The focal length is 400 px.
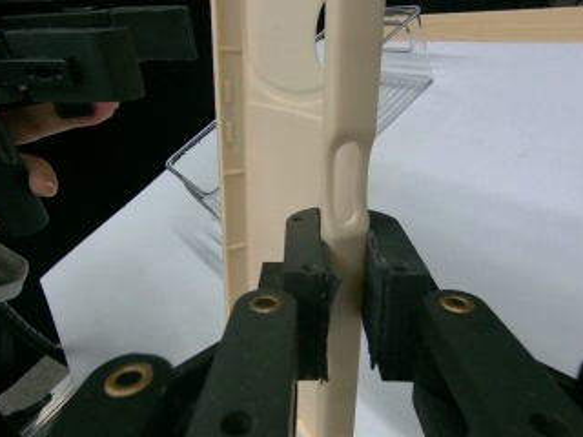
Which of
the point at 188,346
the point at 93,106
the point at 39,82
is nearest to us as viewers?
the point at 39,82

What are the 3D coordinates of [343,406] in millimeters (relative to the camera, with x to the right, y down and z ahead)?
(12, 44, 93)

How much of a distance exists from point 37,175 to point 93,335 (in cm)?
20.1

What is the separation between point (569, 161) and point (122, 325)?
37.4 centimetres

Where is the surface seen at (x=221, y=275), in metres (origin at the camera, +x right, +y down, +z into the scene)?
(-0.059, 0.049, 0.338)

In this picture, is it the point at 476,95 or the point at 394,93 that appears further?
the point at 394,93

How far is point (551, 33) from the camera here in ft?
1.27

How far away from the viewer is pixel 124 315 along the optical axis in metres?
0.36

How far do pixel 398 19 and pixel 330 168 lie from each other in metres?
0.36

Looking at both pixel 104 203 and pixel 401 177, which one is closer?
pixel 401 177

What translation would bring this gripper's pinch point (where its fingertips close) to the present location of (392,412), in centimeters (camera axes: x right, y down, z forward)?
(4.1, 9.6, 9.5)

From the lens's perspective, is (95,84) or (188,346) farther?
(188,346)

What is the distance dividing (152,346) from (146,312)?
4.0 centimetres

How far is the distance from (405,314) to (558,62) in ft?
1.18

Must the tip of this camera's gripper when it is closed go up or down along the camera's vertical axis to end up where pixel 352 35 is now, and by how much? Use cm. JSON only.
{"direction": "up", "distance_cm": 3.6}

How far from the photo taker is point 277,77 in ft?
0.33

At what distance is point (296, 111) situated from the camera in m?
0.10

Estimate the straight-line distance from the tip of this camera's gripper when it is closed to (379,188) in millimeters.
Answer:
222

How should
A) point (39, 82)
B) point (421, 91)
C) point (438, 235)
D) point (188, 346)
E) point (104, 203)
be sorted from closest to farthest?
1. point (39, 82)
2. point (438, 235)
3. point (188, 346)
4. point (421, 91)
5. point (104, 203)

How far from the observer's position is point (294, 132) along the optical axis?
98 millimetres

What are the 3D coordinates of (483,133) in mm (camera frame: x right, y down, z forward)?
(154, -68, 310)

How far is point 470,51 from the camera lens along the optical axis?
0.39m

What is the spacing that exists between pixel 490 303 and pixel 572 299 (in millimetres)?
40

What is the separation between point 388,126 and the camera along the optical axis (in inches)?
14.61

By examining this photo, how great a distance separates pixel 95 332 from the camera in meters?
0.36

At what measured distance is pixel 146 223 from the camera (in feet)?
1.49

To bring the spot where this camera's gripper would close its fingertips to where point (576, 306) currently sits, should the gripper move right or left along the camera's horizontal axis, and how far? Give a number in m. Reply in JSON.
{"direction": "right", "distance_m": 0.135}
